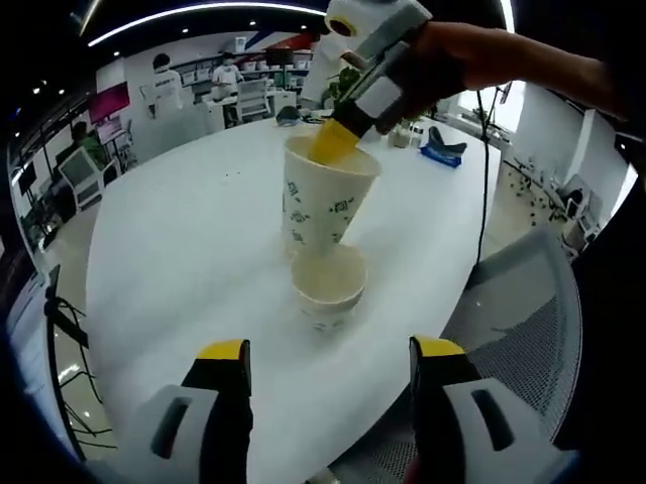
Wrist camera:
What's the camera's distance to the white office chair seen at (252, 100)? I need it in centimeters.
232.1
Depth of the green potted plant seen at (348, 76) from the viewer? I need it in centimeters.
64.6
